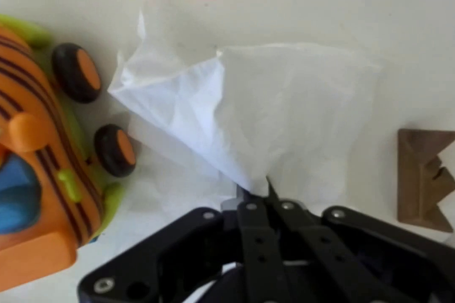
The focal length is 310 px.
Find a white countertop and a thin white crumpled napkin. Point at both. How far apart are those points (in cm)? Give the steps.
White countertop: pixel (420, 37), depth ≈ 16.0 cm
Thin white crumpled napkin: pixel (297, 104), depth ≈ 15.7 cm
Difference across the image ≈ 7.4 cm
Depth difference = 16.0 - 15.7 = 0.3 cm
Total distance = √(difference across the image² + depth difference²) = √(7.4² + 0.3²) = 7.4 cm
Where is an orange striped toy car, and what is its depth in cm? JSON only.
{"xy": [32, 139], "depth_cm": 12.5}
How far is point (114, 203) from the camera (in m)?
0.16
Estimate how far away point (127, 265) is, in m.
0.09
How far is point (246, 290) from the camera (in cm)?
7.6
